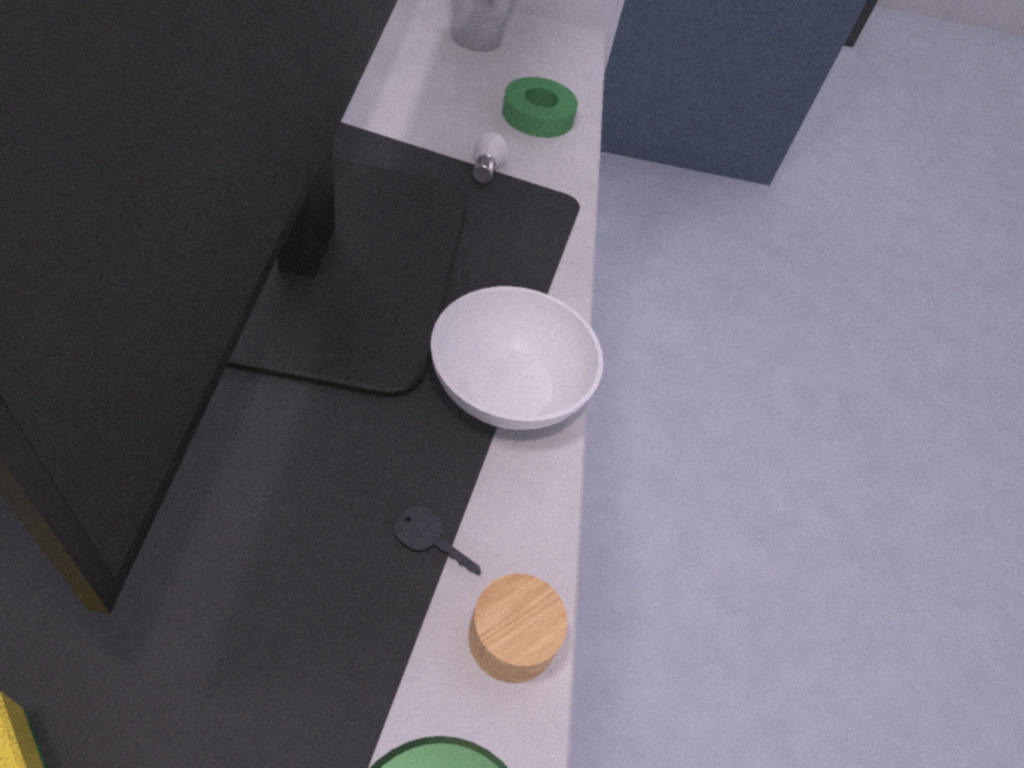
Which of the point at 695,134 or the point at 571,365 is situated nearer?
the point at 571,365

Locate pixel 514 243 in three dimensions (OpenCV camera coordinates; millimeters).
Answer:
(2, -111, 594)

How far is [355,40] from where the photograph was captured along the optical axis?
0.466 meters

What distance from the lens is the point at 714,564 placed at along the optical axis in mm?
1204

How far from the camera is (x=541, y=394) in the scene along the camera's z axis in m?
0.501

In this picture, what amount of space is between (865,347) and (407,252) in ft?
4.279

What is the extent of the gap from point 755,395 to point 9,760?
4.351ft

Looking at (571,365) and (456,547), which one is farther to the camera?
(571,365)

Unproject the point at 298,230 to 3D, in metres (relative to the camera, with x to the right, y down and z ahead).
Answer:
(-0.139, -0.100, 0.490)

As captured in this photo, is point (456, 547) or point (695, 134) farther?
point (695, 134)

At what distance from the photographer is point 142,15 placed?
0.700 ft

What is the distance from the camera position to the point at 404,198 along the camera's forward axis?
1.937 ft

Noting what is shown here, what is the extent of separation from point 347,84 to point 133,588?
1.035ft

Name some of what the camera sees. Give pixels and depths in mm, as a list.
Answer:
- cylinder (517, 628): 377 mm

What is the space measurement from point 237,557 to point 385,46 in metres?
0.542

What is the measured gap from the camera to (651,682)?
107.3cm

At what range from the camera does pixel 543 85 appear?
2.322 ft

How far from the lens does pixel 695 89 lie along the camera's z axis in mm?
1697
